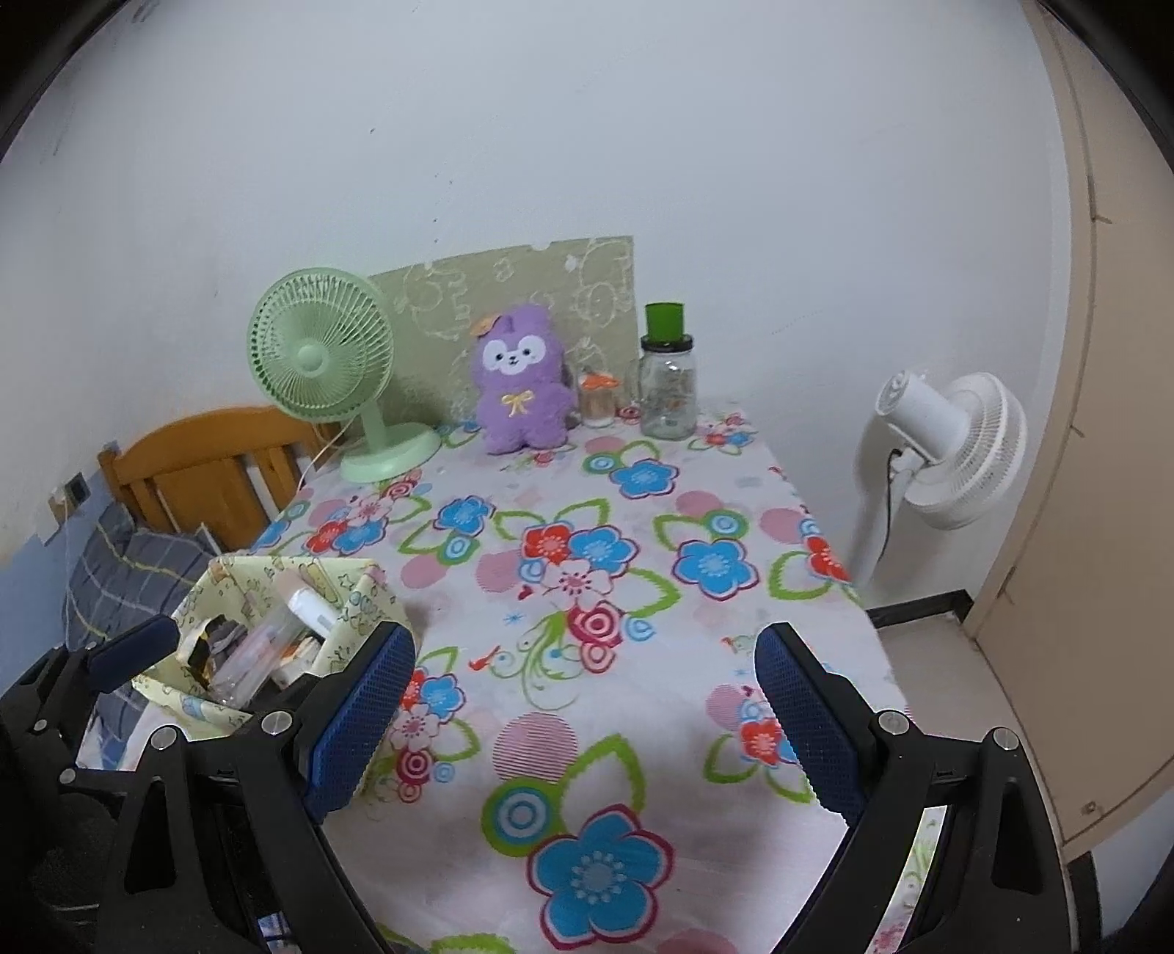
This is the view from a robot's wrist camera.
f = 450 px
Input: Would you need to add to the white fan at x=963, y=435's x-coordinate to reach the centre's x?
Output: no
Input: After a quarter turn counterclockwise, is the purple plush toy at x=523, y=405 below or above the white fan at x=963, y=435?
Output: below
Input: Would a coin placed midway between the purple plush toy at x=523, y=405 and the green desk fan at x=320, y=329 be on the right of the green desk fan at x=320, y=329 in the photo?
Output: yes
